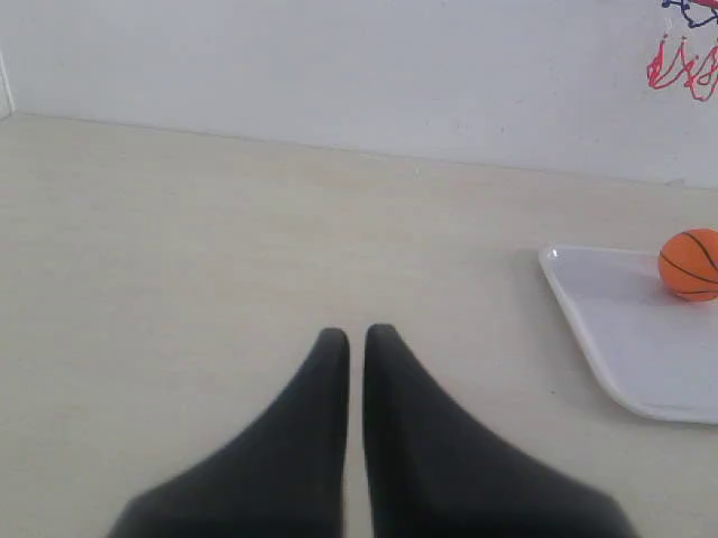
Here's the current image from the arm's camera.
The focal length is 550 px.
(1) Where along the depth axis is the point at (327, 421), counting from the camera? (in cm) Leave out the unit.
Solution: 7.7
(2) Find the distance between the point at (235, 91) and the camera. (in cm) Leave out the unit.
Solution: 65.9
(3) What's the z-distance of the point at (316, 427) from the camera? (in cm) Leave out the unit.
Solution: 7.5
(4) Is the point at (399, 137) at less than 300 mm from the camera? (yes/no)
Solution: No
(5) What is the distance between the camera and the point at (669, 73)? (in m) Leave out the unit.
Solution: 0.602
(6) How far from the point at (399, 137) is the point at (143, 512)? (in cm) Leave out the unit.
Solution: 64.5
